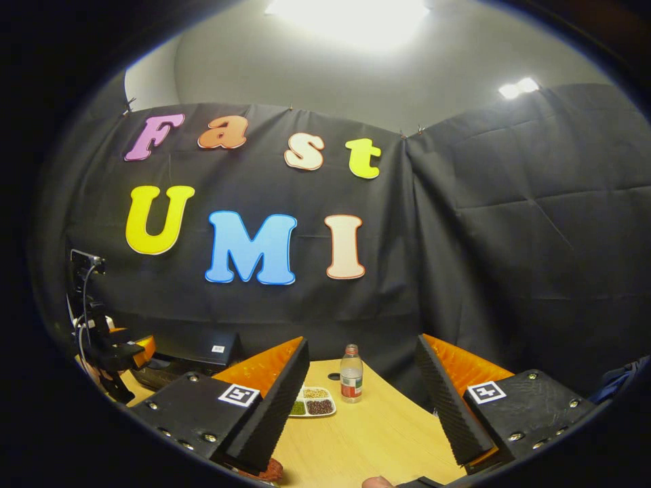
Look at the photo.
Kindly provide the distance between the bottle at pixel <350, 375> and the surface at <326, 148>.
Roughly 1022 millimetres.
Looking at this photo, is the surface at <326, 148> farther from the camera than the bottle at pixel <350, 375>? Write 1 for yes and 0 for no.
1
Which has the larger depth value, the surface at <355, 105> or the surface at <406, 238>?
The surface at <355, 105> is further away.
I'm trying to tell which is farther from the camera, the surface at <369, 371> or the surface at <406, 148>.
I'd go with the surface at <406, 148>.
